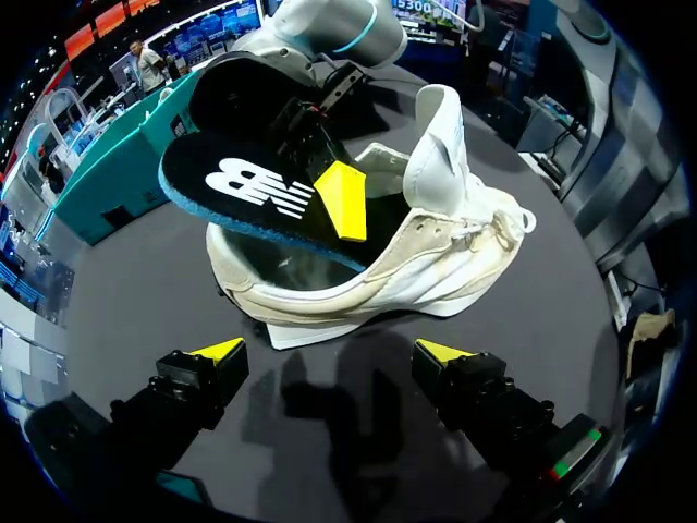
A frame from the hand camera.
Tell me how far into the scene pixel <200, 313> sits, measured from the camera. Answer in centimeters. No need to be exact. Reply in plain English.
Pixel <200, 313> is at a depth of 21 centimeters.

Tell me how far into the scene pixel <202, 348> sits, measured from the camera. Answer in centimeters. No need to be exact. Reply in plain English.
Pixel <202, 348> is at a depth of 19 centimeters.

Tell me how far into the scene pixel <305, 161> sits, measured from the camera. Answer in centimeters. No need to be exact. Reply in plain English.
Pixel <305, 161> is at a depth of 13 centimeters.

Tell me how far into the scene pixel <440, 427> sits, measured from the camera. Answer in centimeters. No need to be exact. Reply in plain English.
Pixel <440, 427> is at a depth of 15 centimeters.

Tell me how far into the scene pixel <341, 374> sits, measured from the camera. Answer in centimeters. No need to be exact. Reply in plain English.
Pixel <341, 374> is at a depth of 18 centimeters.

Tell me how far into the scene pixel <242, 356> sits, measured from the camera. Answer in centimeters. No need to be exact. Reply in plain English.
Pixel <242, 356> is at a depth of 10 centimeters.

